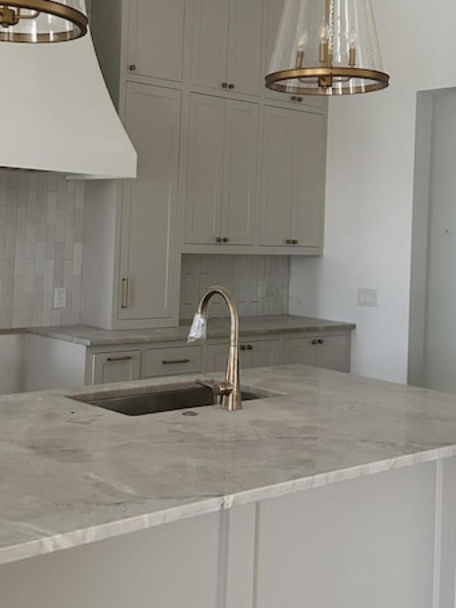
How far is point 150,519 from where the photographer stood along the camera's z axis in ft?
5.60

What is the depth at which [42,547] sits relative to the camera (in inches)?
60.9

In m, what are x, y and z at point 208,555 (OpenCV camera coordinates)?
(-0.05, 0.62, 2.32)

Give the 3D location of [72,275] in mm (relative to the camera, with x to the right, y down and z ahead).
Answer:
(-819, -152, 4784)

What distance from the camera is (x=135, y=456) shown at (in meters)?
2.11

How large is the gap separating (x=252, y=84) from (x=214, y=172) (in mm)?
588

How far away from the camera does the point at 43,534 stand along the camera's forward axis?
1571mm

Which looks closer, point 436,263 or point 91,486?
point 91,486

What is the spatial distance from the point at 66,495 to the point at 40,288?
9.75ft

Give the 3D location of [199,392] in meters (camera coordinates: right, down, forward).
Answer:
(-0.09, 0.29, 3.02)

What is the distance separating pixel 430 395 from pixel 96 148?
6.20 feet

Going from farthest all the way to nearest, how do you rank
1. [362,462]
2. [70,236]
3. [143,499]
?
[70,236]
[362,462]
[143,499]

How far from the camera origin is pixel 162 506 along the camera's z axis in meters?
1.75

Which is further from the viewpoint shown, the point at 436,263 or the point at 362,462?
the point at 436,263

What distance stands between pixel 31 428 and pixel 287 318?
344 centimetres

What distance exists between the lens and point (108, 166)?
161 inches

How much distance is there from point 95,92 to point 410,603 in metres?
2.52

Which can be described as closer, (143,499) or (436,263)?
(143,499)

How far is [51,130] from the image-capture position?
390cm

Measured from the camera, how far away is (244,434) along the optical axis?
2.39m

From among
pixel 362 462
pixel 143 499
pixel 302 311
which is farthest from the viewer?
pixel 302 311

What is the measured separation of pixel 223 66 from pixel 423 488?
9.31 feet

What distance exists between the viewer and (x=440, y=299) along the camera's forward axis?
220 inches
